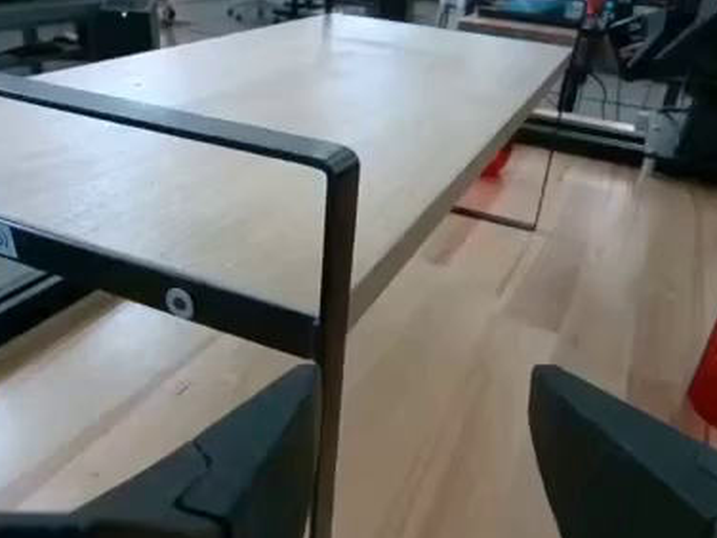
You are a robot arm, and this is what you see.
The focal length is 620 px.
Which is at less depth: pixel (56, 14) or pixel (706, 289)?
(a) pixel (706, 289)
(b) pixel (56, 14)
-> (a)
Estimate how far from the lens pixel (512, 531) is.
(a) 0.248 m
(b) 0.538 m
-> (a)
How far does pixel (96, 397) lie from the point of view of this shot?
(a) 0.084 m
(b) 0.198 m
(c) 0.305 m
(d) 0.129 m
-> (c)
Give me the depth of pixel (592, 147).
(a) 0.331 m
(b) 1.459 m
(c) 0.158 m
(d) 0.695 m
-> (d)
